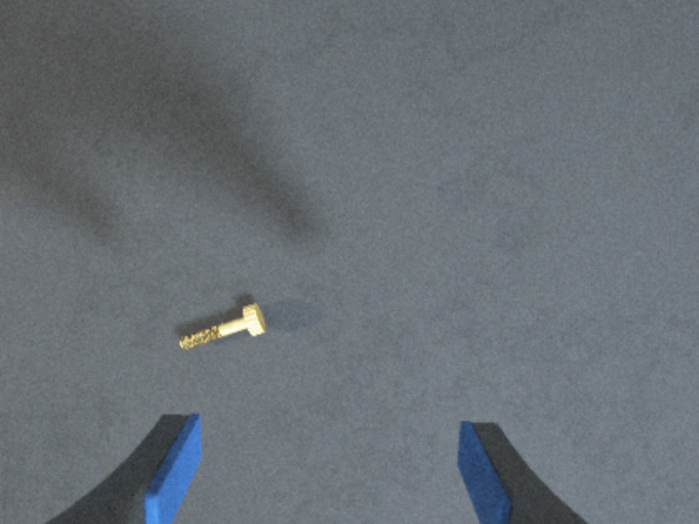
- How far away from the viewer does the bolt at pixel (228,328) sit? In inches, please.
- 8.7 in
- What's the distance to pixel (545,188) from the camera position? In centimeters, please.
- 22.4 cm
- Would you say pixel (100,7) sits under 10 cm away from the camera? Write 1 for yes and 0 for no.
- 0
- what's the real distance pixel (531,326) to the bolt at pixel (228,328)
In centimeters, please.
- 12.0 cm
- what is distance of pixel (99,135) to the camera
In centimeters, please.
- 21.8 cm
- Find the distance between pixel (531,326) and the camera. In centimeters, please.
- 23.1 cm
